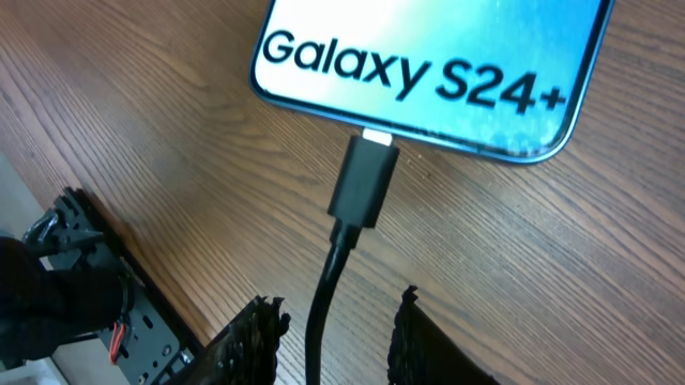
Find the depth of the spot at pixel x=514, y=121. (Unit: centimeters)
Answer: 7.2 centimeters
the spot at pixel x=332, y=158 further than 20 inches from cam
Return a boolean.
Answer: False
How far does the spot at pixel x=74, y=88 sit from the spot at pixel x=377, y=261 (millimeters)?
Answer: 466 millimeters
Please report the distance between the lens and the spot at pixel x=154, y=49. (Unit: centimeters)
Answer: 43.2 centimeters
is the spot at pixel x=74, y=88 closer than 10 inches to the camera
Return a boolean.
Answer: False
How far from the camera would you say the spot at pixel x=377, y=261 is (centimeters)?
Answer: 31.5 centimeters
